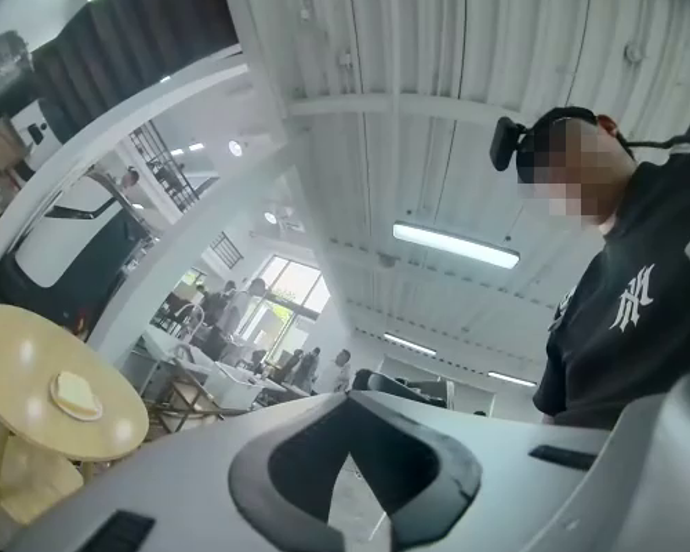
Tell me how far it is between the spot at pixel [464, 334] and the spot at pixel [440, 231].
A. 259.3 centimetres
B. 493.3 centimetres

A.

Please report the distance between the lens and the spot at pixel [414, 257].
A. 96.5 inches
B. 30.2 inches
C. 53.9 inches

A.

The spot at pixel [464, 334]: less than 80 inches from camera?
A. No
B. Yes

A.

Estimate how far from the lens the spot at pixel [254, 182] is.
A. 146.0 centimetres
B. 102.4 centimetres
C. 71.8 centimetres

A.

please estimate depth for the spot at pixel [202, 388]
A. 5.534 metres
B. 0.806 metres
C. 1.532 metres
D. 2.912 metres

B.

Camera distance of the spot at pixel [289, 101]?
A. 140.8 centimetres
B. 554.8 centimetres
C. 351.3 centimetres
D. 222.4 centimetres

A.

